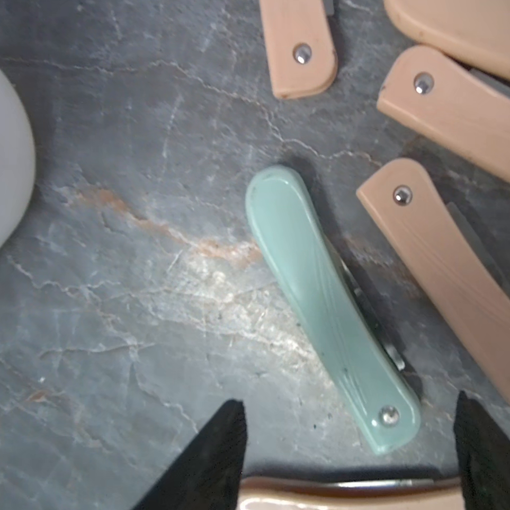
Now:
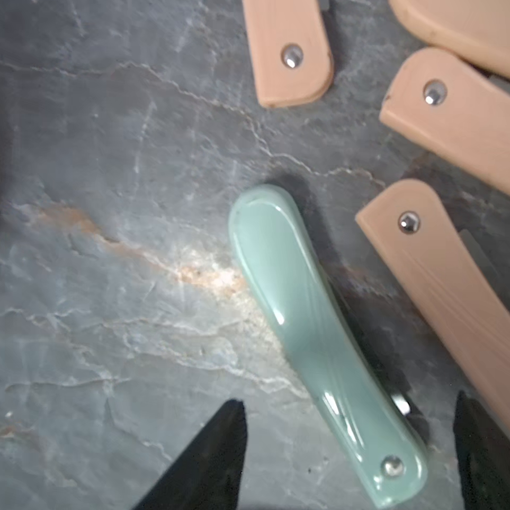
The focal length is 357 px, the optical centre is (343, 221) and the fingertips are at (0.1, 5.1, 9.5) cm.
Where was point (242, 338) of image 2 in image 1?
[256, 305]
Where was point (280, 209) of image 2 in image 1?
[292, 186]
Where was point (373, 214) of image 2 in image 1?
[371, 189]
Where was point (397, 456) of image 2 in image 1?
[393, 406]
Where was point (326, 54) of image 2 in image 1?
[331, 52]
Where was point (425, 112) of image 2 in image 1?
[415, 99]
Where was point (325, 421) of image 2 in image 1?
[330, 377]
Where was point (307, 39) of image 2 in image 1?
[315, 39]
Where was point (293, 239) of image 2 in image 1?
[303, 213]
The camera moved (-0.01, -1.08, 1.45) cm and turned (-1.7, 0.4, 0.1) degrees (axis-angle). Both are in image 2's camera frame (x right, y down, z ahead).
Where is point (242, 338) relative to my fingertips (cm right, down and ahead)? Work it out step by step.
Match in image 1: (256, 305)
Lens distortion: small
Without the rotation = (256, 305) rotated by (1.7, -0.4, -0.1) degrees = (254, 294)
Parallax in y = 294 − 338 = -44 px
Pixels from centre = 294 − 221 = 73 px
Depth = (focal length × move down − pixels from centre × move ahead) ÷ parallax = (357 × (-1.08) − 73 × 1.45) ÷ (-44) = (-385.56 − 105.85) ÷ (-44) = -491.41 ÷ (-44) = 11.2 cm
Right of the camera ≈ -3.2 cm
Down from the camera ≈ 3.4 cm
Offset = (right, down, depth) − fingertips = (-3.2, 3.4, 11.2) − (0.1, 5.1, 9.5) = (-3.3, -1.7, 1.7) cm
Is that point where the fingertips would close? no
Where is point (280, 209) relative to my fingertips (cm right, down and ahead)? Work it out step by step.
Match in image 1: (292, 186)
Lens distortion: small
Without the rotation = (292, 186) rotated by (1.7, -0.4, -0.1) degrees = (289, 175)
Parallax in y = 175 − 209 = -34 px
Pixels from centre = 175 − 221 = -46 px
Depth = (focal length × move down − pixels from centre × move ahead) ÷ parallax = (357 × (-1.08) − (-46) × 1.45) ÷ (-34) = (-385.56 − (-66.7)) ÷ (-34) = -318.86 ÷ (-34) = 9.4 cm
Right of the camera = (x − centre x) × depth ÷ focal length = (280 − 343) × 9.4 ÷ 357 = -1.7 cm
Down from the camera = (y − centre y) × depth ÷ focal length = (209 − 221) × 9.4 ÷ 357 = -0.3 cm
Offset = (right, down, depth) − fingertips = (-1.7, -0.3, 9.4) − (0.1, 5.1, 9.5) = (-1.8, -5.4, -0.1) cm
Is that point where the fingertips would close? no
